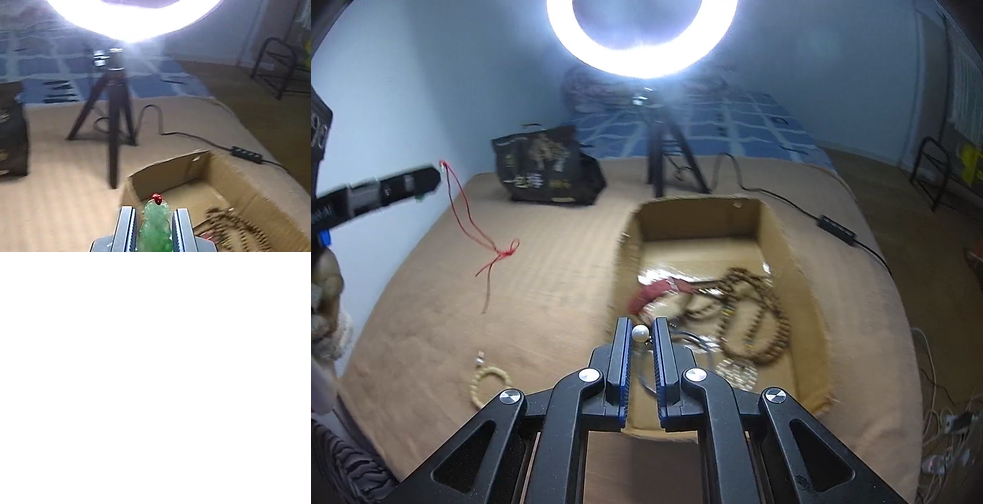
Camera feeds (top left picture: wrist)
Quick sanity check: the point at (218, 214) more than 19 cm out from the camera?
Yep.
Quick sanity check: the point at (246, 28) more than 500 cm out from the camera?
Nope.
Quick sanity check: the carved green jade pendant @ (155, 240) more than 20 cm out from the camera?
Nope.
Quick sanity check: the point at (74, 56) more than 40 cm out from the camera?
Yep.
